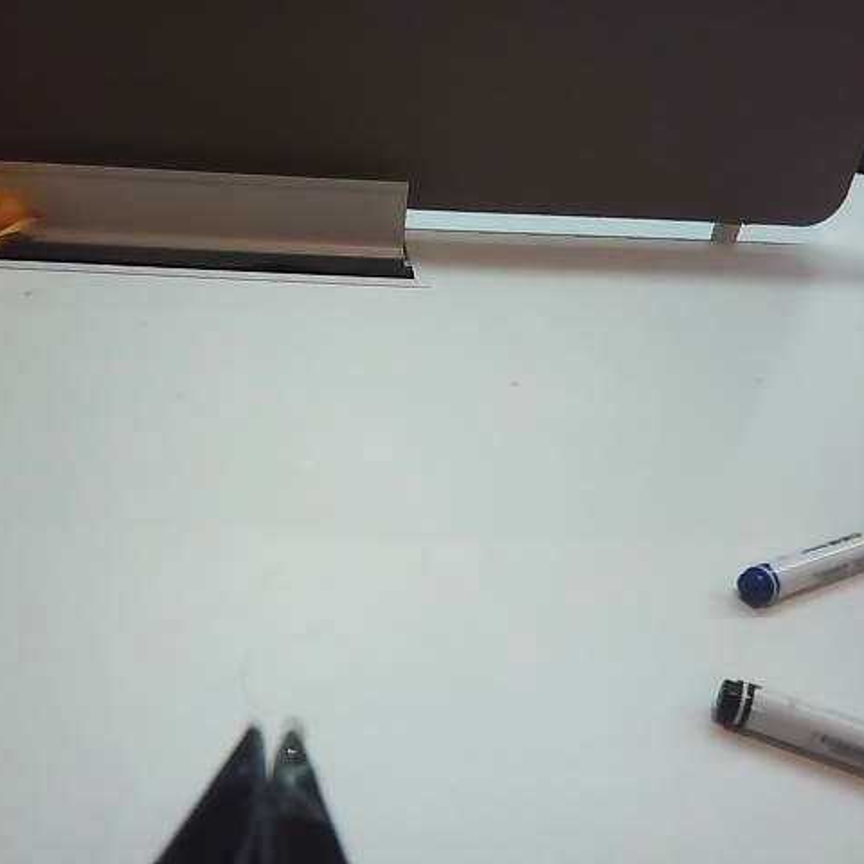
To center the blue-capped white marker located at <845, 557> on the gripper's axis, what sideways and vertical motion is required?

The sideways and vertical offset from the gripper's axis to the blue-capped white marker located at <845, 557> is 224 mm right and 143 mm down.

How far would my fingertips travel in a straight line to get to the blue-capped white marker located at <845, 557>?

The gap between the jaw tips and the blue-capped white marker located at <845, 557> is about 349 mm.

